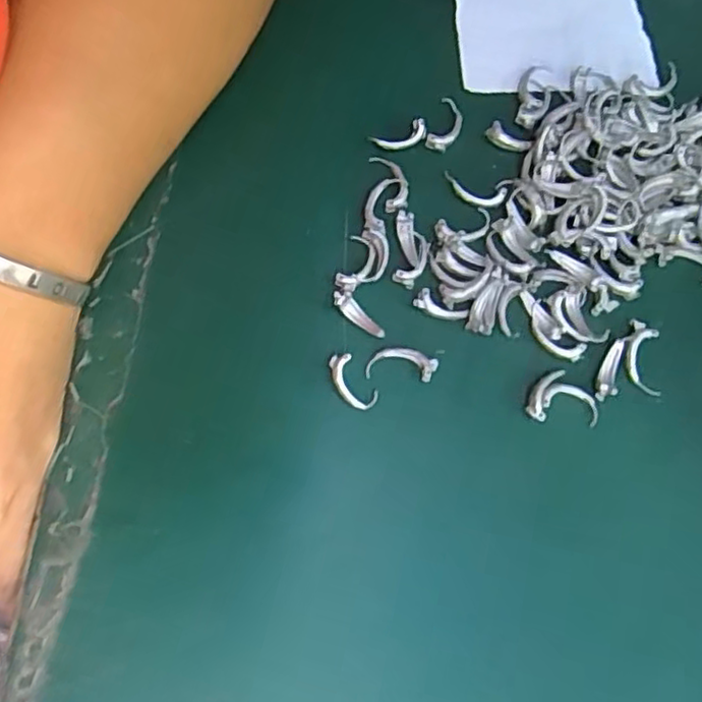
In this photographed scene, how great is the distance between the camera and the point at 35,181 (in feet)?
0.608

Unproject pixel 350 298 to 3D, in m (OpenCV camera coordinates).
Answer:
(0.000, -0.019, 0.236)

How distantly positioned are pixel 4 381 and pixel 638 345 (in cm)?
20.3

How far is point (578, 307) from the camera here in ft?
0.791

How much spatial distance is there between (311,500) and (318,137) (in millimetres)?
135

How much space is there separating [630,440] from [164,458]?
0.155 m

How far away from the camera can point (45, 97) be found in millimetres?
183

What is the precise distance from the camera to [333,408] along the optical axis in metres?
0.233

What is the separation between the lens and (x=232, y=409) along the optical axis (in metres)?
0.233

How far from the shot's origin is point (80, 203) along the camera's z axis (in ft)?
0.646

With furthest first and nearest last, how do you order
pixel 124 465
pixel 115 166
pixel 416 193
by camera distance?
1. pixel 416 193
2. pixel 124 465
3. pixel 115 166

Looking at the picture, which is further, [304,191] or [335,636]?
[304,191]

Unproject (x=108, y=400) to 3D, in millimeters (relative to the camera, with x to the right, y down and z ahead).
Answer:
(-81, 16, 228)

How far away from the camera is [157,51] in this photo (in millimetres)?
199

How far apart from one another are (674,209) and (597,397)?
0.241 feet

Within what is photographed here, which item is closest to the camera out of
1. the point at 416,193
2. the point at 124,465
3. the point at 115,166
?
the point at 115,166

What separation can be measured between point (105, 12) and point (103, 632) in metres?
0.186

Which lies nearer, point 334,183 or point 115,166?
point 115,166

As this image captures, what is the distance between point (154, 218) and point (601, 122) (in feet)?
0.553

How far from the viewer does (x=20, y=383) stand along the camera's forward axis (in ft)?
0.646

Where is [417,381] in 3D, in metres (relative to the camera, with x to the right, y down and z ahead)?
(0.022, 0.009, 0.236)

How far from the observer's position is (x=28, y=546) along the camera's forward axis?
0.221 m

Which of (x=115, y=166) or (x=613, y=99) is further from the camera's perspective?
(x=613, y=99)
